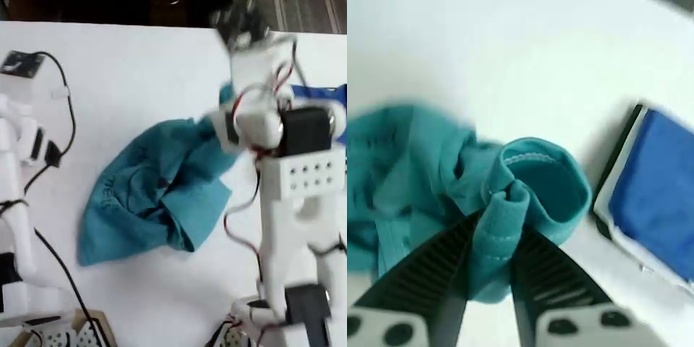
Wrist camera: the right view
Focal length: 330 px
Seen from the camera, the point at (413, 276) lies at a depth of 9.2 centimetres.
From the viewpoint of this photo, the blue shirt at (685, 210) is 28.7 centimetres away.
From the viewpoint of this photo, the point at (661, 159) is 29.7 centimetres away.
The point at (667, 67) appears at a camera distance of 36.8 centimetres.
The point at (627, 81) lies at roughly 35.8 centimetres from the camera.
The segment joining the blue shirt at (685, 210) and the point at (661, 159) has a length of 4.9 centimetres.
